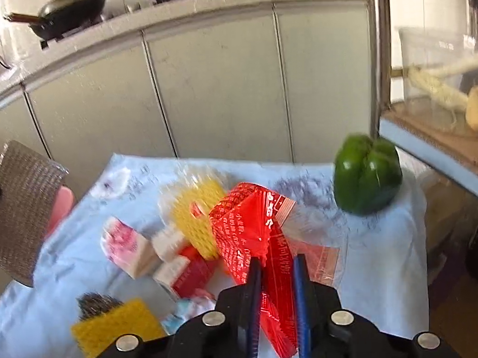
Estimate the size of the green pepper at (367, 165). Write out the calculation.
Real size ≈ 9.2 cm
Edge pixels: (367, 134), (367, 215)
Size in the image = 215 - 134 = 81 px
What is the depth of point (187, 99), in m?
0.778
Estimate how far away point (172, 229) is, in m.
0.268
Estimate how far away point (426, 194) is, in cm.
51.4
